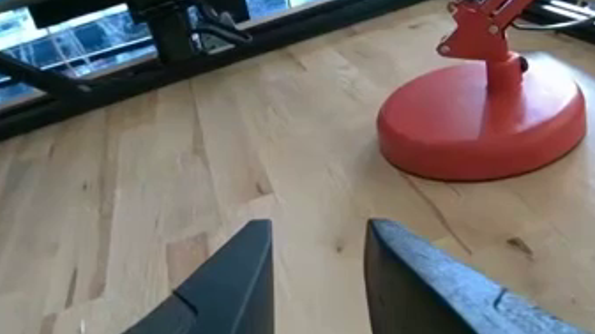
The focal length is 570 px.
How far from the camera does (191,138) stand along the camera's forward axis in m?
0.57

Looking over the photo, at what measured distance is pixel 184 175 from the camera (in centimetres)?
50.9

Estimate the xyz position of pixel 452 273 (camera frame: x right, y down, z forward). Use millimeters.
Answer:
(22, 15, 82)

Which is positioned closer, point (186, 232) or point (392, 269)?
point (392, 269)

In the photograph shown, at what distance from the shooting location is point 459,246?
0.34 m

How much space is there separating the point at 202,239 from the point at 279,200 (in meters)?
0.07

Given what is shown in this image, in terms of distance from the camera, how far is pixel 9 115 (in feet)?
2.45

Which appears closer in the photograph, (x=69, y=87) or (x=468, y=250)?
(x=468, y=250)

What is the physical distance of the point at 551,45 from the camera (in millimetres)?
559

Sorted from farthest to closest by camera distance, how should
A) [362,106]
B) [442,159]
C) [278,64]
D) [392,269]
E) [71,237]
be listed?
[278,64] → [362,106] → [71,237] → [442,159] → [392,269]

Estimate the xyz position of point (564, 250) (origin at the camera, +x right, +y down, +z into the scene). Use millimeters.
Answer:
(146, 45, 324)

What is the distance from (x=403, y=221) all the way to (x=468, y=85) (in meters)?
0.14

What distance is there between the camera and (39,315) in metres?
0.38

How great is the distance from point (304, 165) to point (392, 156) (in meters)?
0.08

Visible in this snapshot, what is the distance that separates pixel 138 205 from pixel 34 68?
0.34 metres

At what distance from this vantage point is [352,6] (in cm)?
77.8

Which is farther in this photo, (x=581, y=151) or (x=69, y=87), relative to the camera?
(x=69, y=87)

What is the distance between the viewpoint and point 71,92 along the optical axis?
28.52 inches

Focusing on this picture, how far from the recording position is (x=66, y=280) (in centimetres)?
41.1

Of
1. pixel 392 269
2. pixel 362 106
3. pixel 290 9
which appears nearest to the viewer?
pixel 392 269

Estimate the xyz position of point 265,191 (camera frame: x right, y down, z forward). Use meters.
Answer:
(-0.026, 0.019, 0.451)

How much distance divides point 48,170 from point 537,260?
0.48 m

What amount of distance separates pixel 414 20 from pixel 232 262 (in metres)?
0.68
